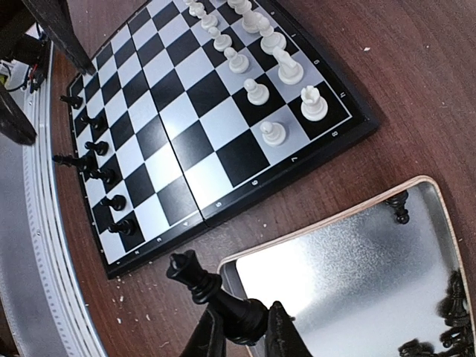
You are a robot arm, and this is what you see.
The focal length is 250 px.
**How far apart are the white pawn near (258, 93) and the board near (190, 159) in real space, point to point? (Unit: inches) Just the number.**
2.9

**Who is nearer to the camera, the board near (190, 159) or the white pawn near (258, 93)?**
white pawn

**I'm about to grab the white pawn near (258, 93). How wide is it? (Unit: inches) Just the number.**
0.6

